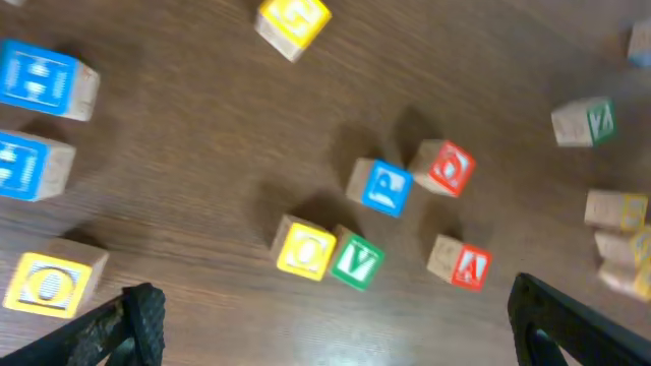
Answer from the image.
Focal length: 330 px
Query: Estimate the straight-line distance from the gripper tips to the block at pixel (51, 84). I need it in centimetres. Return JSON.
Result: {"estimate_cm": 17.2}
Query: The small cube at pixel (584, 123) closer than 23 cm to the fingertips? Return JSON.
Result: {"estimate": false}
